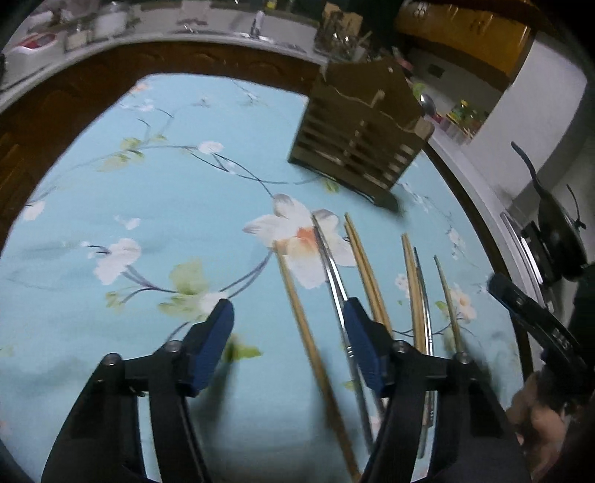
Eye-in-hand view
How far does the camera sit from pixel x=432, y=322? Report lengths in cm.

21.2 centimetres.

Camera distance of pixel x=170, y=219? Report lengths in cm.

18.7 centimetres.

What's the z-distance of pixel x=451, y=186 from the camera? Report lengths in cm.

51.2 centimetres.

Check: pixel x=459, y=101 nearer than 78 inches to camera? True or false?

True.

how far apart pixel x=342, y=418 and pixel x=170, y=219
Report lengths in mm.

219 millimetres.

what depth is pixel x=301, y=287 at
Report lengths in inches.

7.5 inches.

